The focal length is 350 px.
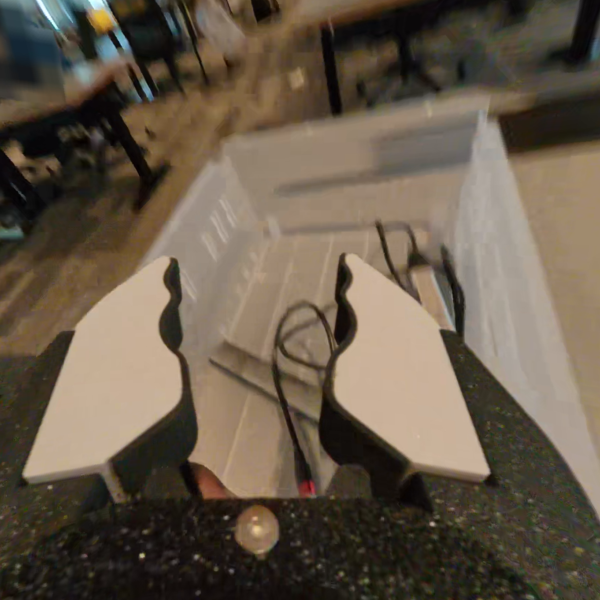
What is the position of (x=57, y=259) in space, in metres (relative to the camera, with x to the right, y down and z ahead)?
(-1.486, -0.241, 1.992)

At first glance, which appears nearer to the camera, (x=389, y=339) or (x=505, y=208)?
(x=389, y=339)

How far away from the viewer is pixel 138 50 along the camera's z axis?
3363mm

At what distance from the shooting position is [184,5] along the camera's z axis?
3163mm

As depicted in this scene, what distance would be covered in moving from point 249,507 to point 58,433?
0.127 ft

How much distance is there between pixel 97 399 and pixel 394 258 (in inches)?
11.43

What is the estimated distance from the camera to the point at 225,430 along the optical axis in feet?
0.81

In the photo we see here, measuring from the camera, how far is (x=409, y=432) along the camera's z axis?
69 millimetres

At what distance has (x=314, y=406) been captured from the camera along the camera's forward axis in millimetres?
243

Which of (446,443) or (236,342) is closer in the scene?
(446,443)

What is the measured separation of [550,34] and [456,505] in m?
3.32

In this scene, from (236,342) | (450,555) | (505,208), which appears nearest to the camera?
(450,555)

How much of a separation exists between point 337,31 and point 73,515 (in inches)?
68.16

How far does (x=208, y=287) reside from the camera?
0.917 feet

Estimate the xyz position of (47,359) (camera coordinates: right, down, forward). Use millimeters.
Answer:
(-58, 14, 75)

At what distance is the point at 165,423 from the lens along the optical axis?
0.07 metres

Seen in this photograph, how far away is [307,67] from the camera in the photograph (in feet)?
10.58

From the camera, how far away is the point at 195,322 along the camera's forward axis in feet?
0.85

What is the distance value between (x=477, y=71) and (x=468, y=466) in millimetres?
2885

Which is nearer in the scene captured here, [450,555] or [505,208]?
[450,555]

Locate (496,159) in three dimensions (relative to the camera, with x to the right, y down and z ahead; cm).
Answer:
(11.3, -8.3, 22.2)

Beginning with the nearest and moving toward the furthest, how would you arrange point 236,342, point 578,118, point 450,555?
point 450,555 → point 236,342 → point 578,118

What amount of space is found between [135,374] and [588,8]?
2218mm
